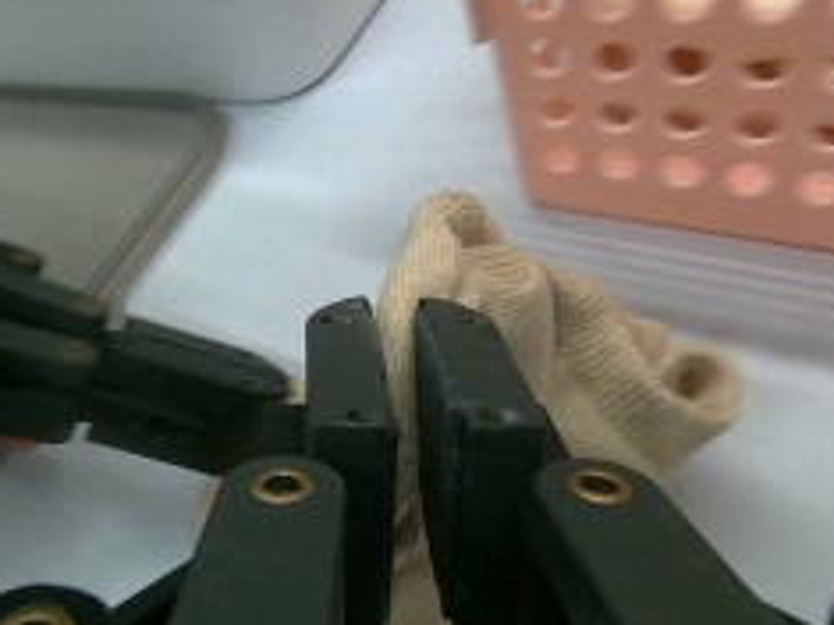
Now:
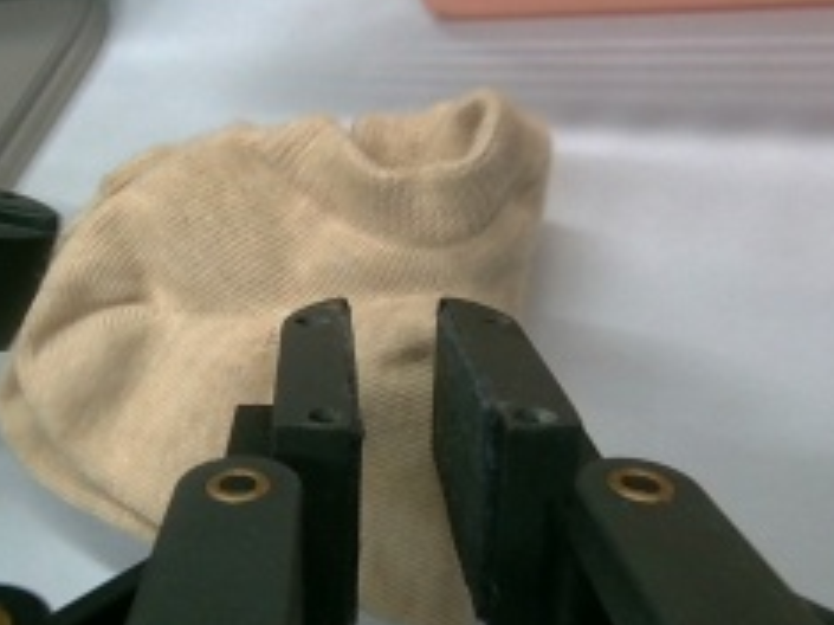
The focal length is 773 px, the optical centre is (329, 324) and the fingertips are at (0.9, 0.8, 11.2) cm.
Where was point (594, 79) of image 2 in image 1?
[673, 286]
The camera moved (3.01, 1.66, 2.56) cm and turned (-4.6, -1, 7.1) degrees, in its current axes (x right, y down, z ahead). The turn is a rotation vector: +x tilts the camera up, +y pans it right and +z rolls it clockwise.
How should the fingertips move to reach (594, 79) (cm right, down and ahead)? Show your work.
Match in image 1: (673, 286)
Lens distortion: small
Without the rotation = (673, 286) rotated by (4.6, 1, -7.1) degrees = (681, 179)
Parallax in y = 179 - 79 = 100 px
Pixels from centre = 179 - 324 = -145 px
Depth = (focal length * move down - pixels from centre * move ahead) / parallax = (773 * 1.66 - (-145) * 2.56) / 100 = (1283.18 - (-371.2)) / 100 = 1654.38 / 100 = 16.5 cm
Right of the camera = (x - centre x) * depth / focal length = (594 - 329) * 16.5 / 773 = 5.7 cm
Down from the camera = (y - centre y) * depth / focal length = (79 - 324) * 16.5 / 773 = -5.2 cm
Offset = (right, down, depth) - fingertips = (5.7, -5.2, 16.5) - (0.9, 0.8, 11.2) = (4.8, -6.0, 5.3) cm
Between the fingers? no
